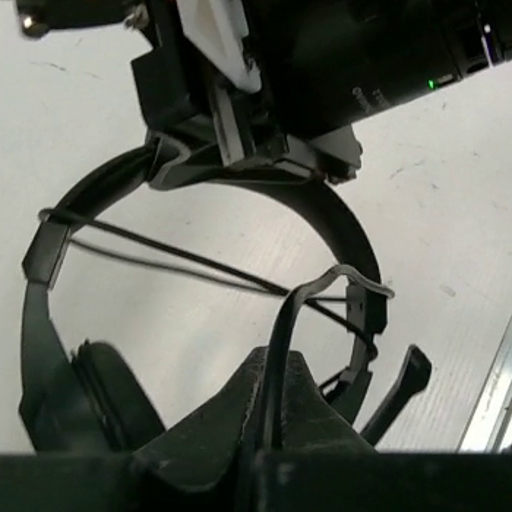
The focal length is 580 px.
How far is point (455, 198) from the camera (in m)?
0.514
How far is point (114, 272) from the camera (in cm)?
48.8
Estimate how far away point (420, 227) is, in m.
0.507
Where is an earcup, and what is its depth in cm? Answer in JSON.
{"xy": [130, 423], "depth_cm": 21.8}
